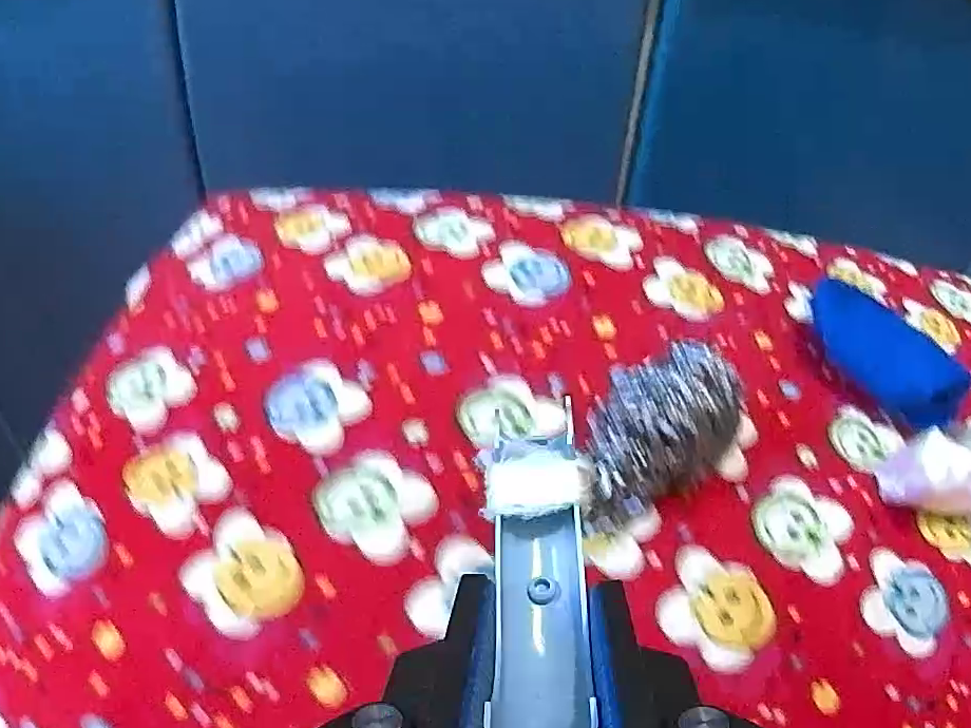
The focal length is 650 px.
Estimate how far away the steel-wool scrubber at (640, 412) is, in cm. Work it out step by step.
True size ≈ 4.5 cm
Opposite edges: (614, 370), (687, 488)
Size in the image = √((687 − 614)² + (488 − 370)²) = 139 px
Distance = focal length × true size / size in the image = 650 × 4.5 / 139 = 21.0 cm
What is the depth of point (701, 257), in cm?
31.7
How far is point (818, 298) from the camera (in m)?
0.260
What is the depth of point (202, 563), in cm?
18.3
